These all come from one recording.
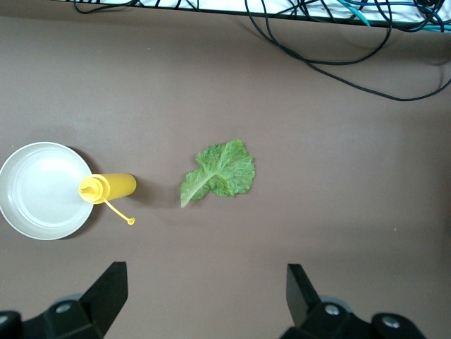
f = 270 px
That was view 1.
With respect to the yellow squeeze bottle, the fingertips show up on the right side of the frame.
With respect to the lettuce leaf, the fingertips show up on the left side of the frame.
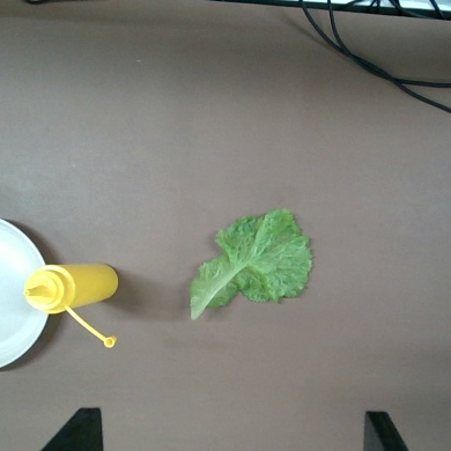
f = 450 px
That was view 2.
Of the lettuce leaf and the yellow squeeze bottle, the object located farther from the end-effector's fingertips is the lettuce leaf.
